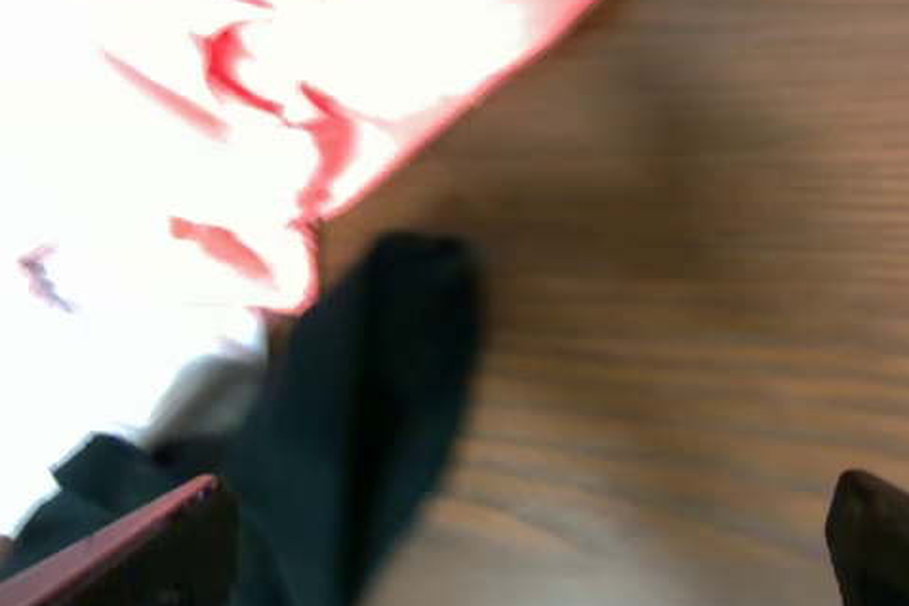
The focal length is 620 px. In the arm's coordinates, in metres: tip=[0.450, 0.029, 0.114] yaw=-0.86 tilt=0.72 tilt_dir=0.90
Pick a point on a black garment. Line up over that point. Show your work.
Black garment: at (336, 454)
Spot straight below the gripper: (574, 471)
Offset right in the picture ~ -0.061 m
Offset up in the picture ~ 0.006 m
Picture right, in the arm's axes = (cos(yaw), sin(yaw)) = (cos(-0.86), sin(-0.86)) = (0.652, -0.758)
Picture up, in the arm's axes = (-sin(yaw), cos(yaw)) = (0.758, 0.652)
Move = offset right * picture right + offset up * picture up = -0.061 * (0.652, -0.758) + 0.006 * (0.758, 0.652) = (-0.035, 0.050) m
Target = tip + move = (0.450, 0.029) + (-0.035, 0.050) = (0.415, 0.079) m
Length of the move = sqrt((-0.035)**2 + 0.050**2) = 0.061 m
Lined up before the move (within 0.02 m)? 0.061 >= 0.02, so no
